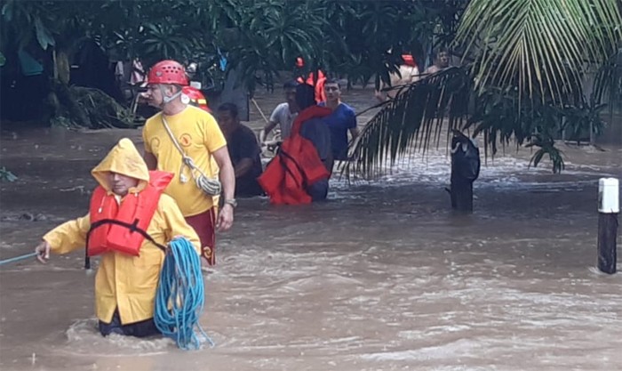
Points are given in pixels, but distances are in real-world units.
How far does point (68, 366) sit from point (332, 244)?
13.4 feet

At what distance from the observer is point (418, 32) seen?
11227 millimetres

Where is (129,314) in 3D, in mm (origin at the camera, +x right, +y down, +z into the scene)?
(-1026, 727, 6758)

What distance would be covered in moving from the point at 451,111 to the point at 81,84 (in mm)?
12848

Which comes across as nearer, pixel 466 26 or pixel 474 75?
pixel 466 26

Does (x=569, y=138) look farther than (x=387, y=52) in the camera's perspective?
Yes

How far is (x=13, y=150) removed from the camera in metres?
17.1

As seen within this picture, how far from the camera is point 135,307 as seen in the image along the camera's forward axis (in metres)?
6.77

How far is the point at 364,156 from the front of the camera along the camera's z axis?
486 inches

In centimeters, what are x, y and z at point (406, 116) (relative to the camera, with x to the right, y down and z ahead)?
(95, -69, 1192)

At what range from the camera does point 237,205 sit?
1247cm

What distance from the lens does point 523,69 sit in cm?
859

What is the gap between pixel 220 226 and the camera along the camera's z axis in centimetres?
795

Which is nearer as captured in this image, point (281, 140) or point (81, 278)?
point (81, 278)

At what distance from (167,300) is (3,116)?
1490 cm

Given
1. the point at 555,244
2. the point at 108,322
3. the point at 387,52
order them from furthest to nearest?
the point at 387,52, the point at 555,244, the point at 108,322

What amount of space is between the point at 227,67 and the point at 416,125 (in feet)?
6.70

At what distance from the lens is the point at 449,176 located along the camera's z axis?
1478 cm

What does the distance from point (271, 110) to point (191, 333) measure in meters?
17.5

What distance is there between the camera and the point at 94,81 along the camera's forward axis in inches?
910

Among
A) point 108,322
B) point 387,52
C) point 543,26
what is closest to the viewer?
point 108,322

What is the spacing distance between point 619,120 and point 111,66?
32.3 ft

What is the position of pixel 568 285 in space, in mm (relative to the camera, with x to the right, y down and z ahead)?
(1853, 717, 8625)
